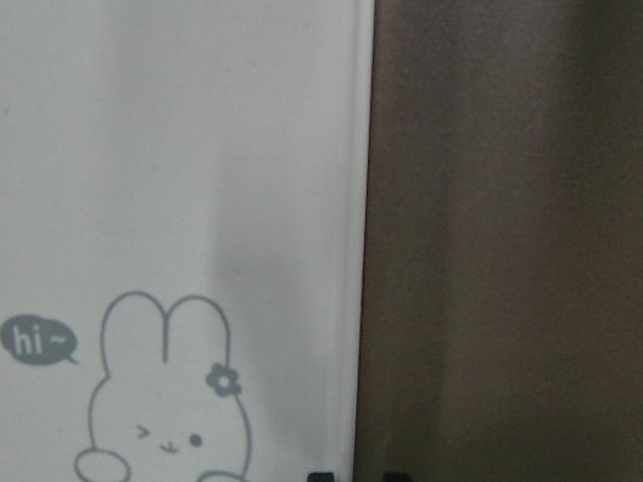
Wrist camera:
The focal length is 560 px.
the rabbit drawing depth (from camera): 17 centimeters
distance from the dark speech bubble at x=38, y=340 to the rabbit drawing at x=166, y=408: 5 centimeters
